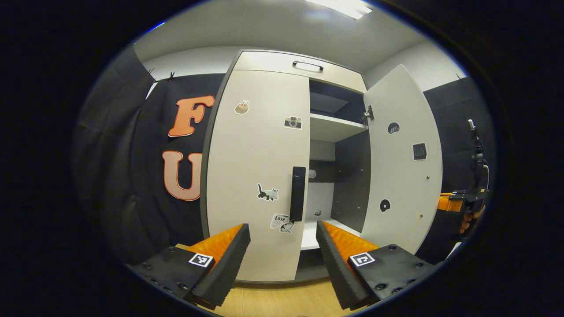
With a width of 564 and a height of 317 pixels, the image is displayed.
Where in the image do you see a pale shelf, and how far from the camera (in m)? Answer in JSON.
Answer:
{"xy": [336, 128], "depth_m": 0.465}

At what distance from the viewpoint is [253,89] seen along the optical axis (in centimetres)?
34.9

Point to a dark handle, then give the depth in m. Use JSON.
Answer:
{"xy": [307, 66], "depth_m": 0.398}

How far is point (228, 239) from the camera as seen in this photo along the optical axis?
10.4cm

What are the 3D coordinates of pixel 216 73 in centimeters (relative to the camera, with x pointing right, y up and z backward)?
(-47.0, 71.1, -74.3)

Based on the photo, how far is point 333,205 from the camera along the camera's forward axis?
64.2cm

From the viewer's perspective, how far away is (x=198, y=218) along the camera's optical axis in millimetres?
644

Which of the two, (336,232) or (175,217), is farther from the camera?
(175,217)

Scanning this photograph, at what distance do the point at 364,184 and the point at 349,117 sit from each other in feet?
1.070

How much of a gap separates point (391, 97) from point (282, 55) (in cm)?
41.9

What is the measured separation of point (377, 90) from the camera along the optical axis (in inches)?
13.26

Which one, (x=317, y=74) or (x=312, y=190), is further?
(x=312, y=190)

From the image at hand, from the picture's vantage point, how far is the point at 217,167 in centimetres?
30.7

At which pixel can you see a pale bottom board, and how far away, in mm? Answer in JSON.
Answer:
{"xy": [308, 239], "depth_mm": 402}

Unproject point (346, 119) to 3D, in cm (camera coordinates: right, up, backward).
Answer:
(29.1, 20.6, -55.7)

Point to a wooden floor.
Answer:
[282, 299]

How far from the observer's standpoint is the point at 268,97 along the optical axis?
353 millimetres

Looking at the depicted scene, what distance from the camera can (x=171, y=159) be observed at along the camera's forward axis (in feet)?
2.008

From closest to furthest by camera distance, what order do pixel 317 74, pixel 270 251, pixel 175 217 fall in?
pixel 270 251, pixel 317 74, pixel 175 217

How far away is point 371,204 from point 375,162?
0.156m

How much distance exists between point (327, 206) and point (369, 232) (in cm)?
33.1
